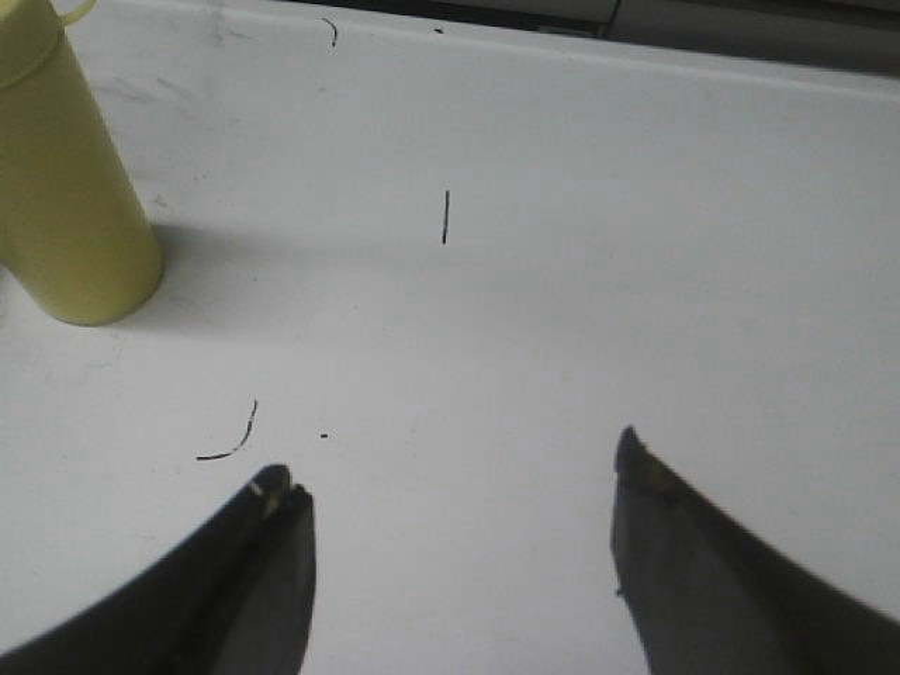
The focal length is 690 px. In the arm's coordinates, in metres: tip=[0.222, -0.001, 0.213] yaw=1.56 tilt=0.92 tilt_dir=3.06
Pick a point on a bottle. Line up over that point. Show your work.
Bottle: pixel (79, 245)
Spot straight below the gripper: (423, 655)
Offset right in the picture: about -0.147 m
Offset up in the picture: about 0.148 m
Picture right, in the arm's axes = (cos(yaw), sin(yaw)) = (cos(1.56), sin(1.56)) = (0.011, 1.000)
Picture up, in the arm's axes = (-sin(yaw), cos(yaw)) = (-1.000, 0.011)
Move = offset right * picture right + offset up * picture up = -0.147 * (0.011, 1.000) + 0.148 * (-1.000, 0.011) = (-0.150, -0.145) m
Goal = tip + move = (0.222, -0.001) + (-0.150, -0.145) = (0.072, -0.146) m
Distance to move = sqrt((-0.150)^2 + (-0.145)^2) = 0.209 m
Lined up to begin with (within 0.02 m)? 0.209 >= 0.02, so no
